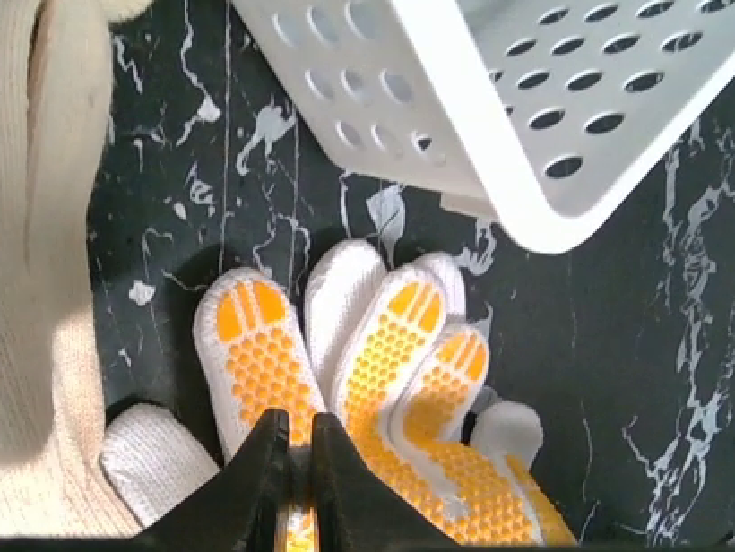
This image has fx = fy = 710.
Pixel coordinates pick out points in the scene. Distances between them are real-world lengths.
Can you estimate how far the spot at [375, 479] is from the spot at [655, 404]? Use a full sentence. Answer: The 3D distance between the spot at [655, 404] and the spot at [375, 479] comes to 10.6 inches.
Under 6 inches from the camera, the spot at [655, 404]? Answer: no
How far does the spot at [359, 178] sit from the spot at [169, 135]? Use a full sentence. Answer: The direct distance between the spot at [169, 135] and the spot at [359, 178] works out to 2.3 inches.
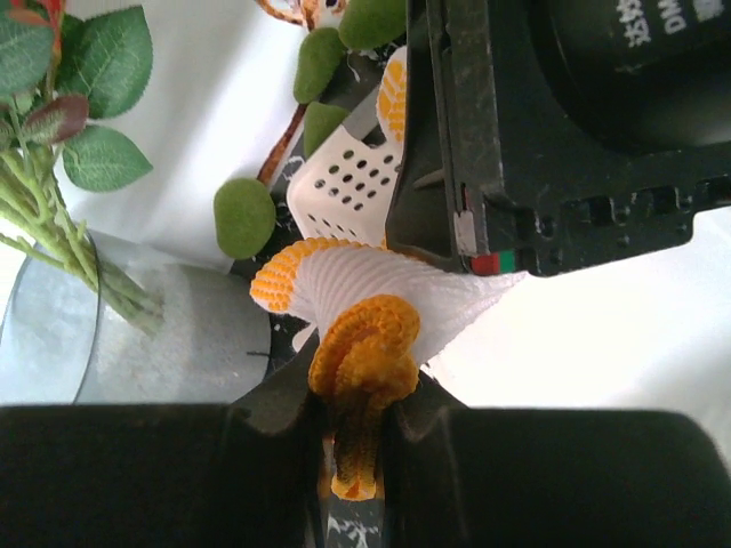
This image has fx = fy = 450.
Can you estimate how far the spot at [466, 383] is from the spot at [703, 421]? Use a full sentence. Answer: The 3D distance between the spot at [703, 421] and the spot at [466, 383] comes to 5.0 inches.
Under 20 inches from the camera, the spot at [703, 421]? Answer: yes
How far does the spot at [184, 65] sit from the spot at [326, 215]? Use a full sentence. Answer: The direct distance between the spot at [326, 215] and the spot at [184, 65] works out to 7.5 inches.
